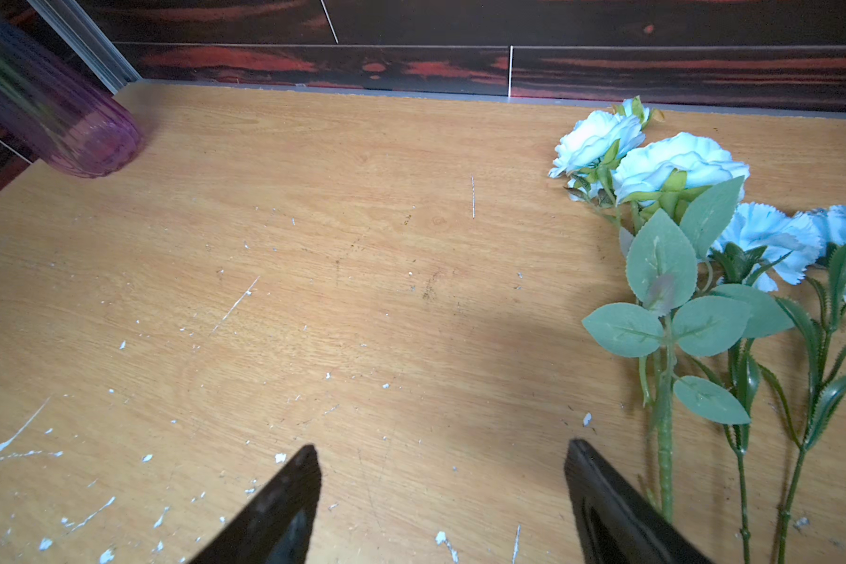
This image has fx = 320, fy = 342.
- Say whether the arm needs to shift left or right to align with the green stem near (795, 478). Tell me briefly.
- Right, that's it.
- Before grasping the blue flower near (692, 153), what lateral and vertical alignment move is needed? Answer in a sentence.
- Go 17.6 cm to the right and 6.3 cm up.
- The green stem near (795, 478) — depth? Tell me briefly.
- 17.6 cm from the camera.
